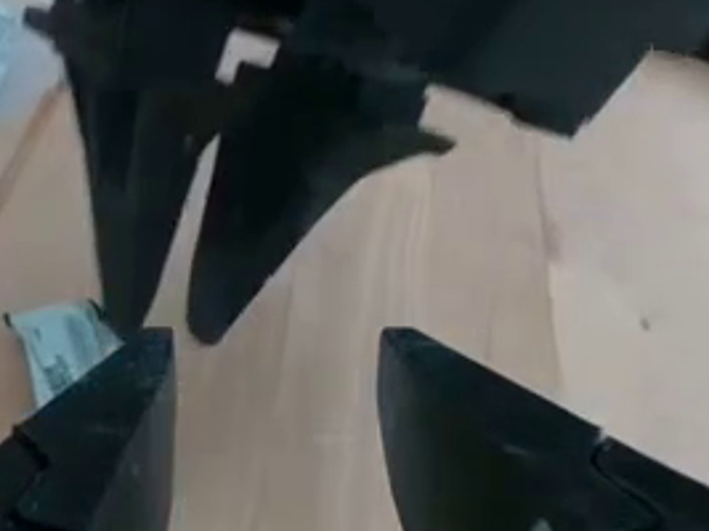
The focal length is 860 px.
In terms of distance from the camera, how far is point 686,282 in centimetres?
36.1

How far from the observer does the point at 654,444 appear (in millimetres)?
295

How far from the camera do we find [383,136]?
0.196m

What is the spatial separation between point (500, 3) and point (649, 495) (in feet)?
0.269

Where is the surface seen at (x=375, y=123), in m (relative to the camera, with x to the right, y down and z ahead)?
(0.004, -0.032, 0.195)

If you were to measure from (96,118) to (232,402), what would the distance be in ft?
0.294

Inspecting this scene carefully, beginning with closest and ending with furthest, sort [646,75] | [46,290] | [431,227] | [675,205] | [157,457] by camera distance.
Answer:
[157,457] → [46,290] → [431,227] → [675,205] → [646,75]

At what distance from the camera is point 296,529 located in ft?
0.726

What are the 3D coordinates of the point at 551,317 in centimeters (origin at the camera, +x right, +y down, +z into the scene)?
(6.5, 1.7, 31.5)

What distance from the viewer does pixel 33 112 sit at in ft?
0.898

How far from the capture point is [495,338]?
0.296 m

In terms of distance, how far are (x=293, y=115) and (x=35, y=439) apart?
0.144 metres

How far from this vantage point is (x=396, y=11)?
140 mm

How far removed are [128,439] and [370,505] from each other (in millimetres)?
172

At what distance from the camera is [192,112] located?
0.174 m

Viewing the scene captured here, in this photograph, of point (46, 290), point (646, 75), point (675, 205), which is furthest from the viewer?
point (646, 75)

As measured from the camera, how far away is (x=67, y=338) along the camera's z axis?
0.219m

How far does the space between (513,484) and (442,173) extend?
27.5 cm

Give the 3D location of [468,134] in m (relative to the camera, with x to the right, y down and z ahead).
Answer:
(0.045, -0.055, 0.370)

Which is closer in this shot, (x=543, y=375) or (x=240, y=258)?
(x=240, y=258)

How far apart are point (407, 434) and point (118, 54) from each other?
0.319 feet

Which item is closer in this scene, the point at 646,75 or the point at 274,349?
the point at 274,349

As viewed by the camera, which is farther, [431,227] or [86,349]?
[431,227]
